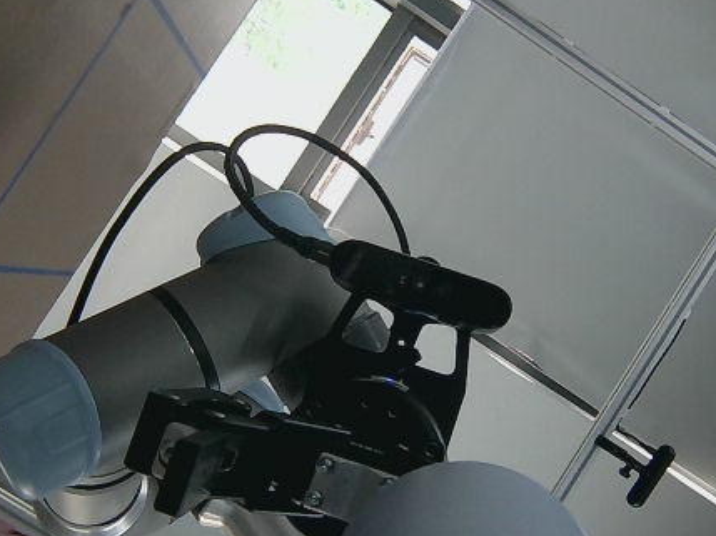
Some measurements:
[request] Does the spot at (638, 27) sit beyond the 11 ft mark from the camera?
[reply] No.
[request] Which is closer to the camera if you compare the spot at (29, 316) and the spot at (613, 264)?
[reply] The spot at (29, 316) is nearer the lens.
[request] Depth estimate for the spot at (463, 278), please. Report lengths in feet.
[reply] The depth is 1.2 ft.
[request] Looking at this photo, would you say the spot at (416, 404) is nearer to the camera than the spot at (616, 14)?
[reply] Yes.
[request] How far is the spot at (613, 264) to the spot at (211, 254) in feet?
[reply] Estimated: 7.4 ft.
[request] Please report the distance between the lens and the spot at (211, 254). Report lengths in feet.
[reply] Somewhere near 1.7 ft.
